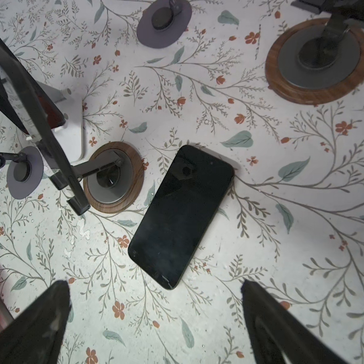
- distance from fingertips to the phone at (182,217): 139 mm.
